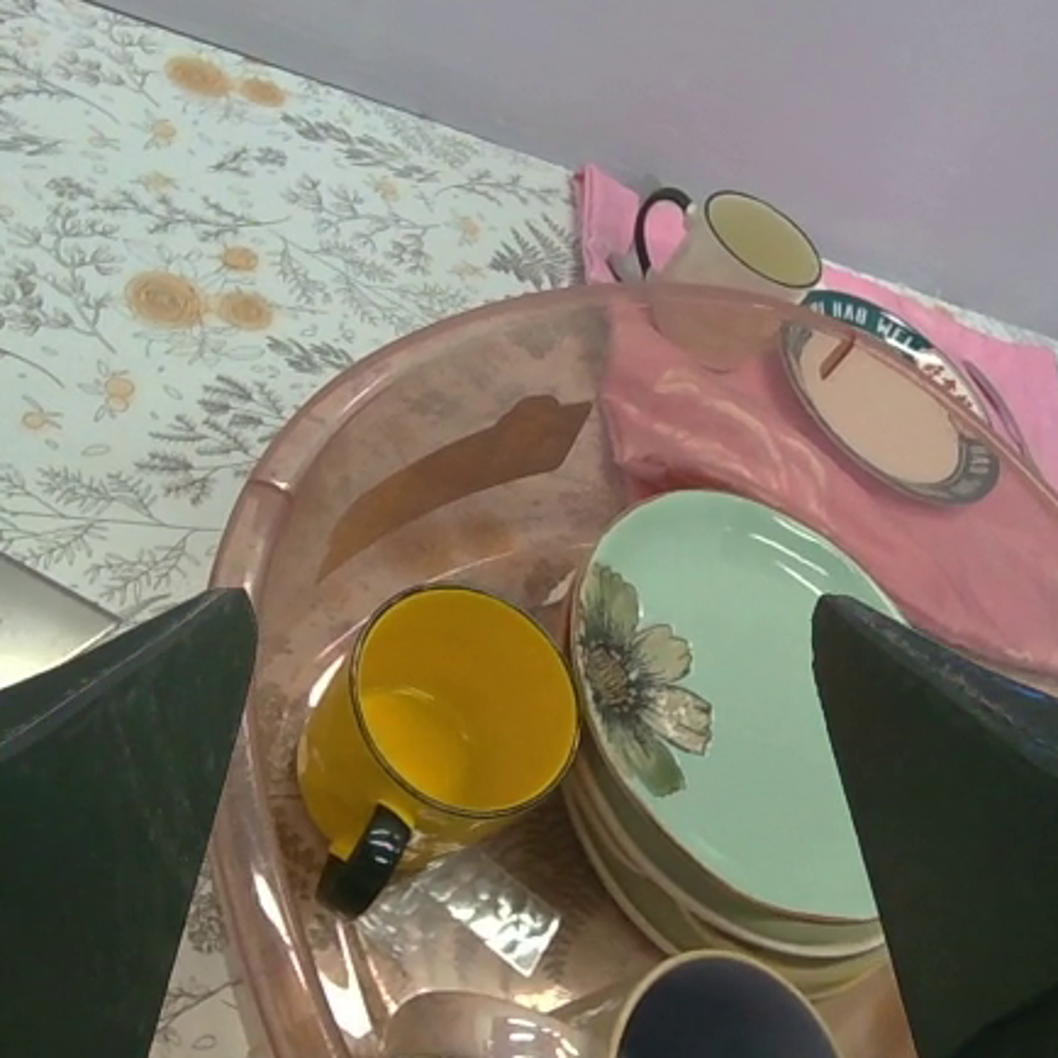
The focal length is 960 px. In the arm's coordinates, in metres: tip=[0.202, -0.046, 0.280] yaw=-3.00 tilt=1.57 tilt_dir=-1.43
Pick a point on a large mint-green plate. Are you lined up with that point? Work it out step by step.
Large mint-green plate: pixel (700, 588)
Spot straight below the gripper: (204, 982)
Offset right in the picture: about 0.171 m
Offset up in the picture: about 0.168 m
Picture right, in the arm's axes = (cos(yaw), sin(yaw)) = (cos(-3.00), sin(-3.00)) = (-0.990, -0.141)
Picture up, in the arm's axes = (-sin(yaw), cos(yaw)) = (0.141, -0.990)
Move = offset right * picture right + offset up * picture up = 0.171 * (-0.990, -0.141) + 0.168 * (0.141, -0.990) = (-0.146, -0.190) m
Target = tip + move = (0.202, -0.046) + (-0.146, -0.190) = (0.056, -0.236) m
Length of the move = sqrt((-0.146)^2 + (-0.190)^2) = 0.240 m
Lined up (within 0.02 m)? 0.240 >= 0.02, so no
